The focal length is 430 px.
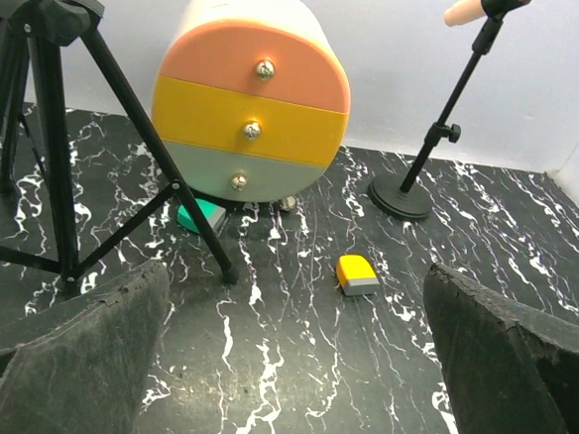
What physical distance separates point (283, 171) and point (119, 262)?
22.5 cm

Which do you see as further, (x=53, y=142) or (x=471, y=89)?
(x=471, y=89)

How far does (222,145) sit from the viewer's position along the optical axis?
0.522 metres

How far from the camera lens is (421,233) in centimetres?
67.0

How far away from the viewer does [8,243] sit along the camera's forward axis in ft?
1.528

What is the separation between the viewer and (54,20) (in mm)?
251

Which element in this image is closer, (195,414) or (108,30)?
(195,414)

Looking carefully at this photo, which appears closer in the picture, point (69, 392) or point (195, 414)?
point (69, 392)

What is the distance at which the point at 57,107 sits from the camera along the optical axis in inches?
12.55

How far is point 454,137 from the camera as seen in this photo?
635mm

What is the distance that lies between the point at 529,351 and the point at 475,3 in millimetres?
602

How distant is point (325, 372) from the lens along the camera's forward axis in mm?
446

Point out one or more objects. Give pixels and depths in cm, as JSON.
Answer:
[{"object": "tripod legs", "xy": [67, 175], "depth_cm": 36.3}]

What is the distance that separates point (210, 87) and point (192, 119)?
45 mm

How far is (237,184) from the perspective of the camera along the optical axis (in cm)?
55.0

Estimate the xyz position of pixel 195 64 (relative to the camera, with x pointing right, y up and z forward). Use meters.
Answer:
(-0.099, 0.162, 0.458)

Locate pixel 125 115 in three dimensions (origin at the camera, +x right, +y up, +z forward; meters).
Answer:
(-0.267, 0.165, 0.704)

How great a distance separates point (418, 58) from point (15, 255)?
68.1 cm
